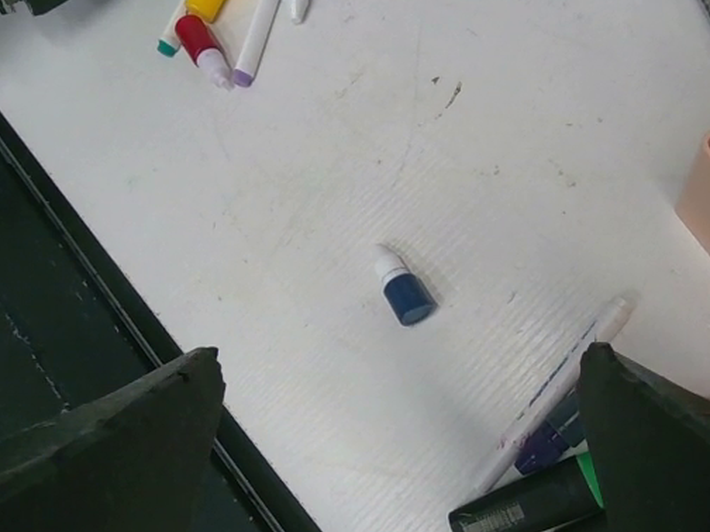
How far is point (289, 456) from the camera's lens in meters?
0.355

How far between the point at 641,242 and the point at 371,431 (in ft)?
0.588

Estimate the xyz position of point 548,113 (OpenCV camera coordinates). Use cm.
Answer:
(11.0, -8.7, 34.0)

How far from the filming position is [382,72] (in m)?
0.385

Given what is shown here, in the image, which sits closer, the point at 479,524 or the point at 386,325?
the point at 479,524

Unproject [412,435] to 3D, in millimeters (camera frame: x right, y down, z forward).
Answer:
(32, 94, 331)

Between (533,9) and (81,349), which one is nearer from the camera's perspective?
(533,9)

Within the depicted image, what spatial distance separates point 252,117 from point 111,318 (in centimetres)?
16.6

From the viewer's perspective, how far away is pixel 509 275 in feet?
1.084

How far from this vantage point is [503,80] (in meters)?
0.354

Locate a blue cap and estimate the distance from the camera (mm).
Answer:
(407,293), 328 mm

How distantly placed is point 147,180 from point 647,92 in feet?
1.067

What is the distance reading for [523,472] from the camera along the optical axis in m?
0.297

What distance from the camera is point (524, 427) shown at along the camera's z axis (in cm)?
30.2

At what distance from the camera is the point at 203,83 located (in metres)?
0.435

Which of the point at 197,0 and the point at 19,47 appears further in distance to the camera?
the point at 19,47

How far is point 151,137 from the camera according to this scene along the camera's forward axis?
442mm

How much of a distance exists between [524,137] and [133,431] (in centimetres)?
29.3
